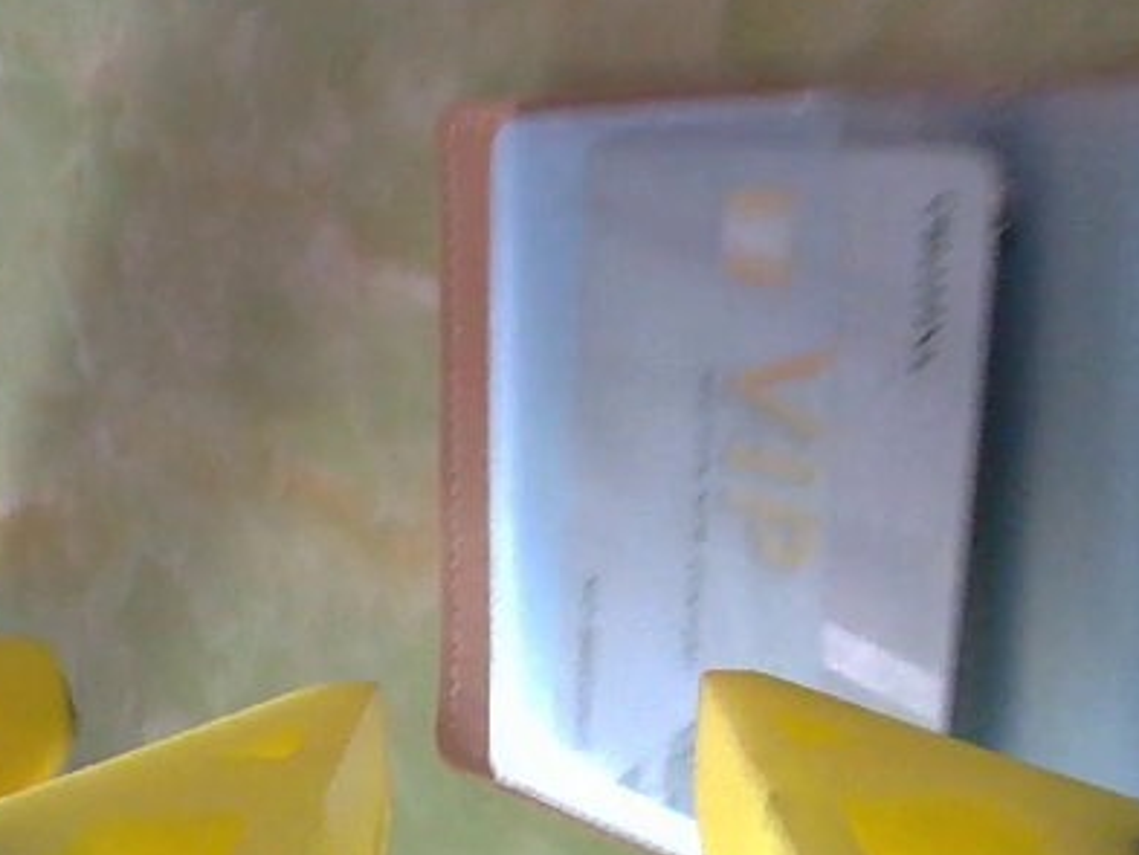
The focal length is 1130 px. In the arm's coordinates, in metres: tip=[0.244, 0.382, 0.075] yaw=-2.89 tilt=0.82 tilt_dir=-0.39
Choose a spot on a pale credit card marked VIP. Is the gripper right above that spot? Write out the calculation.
Pale credit card marked VIP: pixel (789, 433)
Going straight down, the gripper lands at: (825, 603)
Offset right in the image ~ -0.004 m
Offset up in the image ~ 0.021 m
Image right, in the arm's axes = (cos(yaw), sin(yaw)) = (cos(-2.89), sin(-2.89)) = (-0.969, -0.249)
Image up, in the arm's axes = (-sin(yaw), cos(yaw)) = (0.249, -0.969)
Move = offset right * image right + offset up * image up = -0.004 * (-0.969, -0.249) + 0.021 * (0.249, -0.969) = (0.009, -0.019) m
Target = tip + move = (0.244, 0.382) + (0.009, -0.019) = (0.253, 0.363) m
Distance to move = sqrt(0.009**2 + (-0.019)**2) = 0.021 m
Lined up (within 0.02 m)? 0.021 >= 0.02, so no
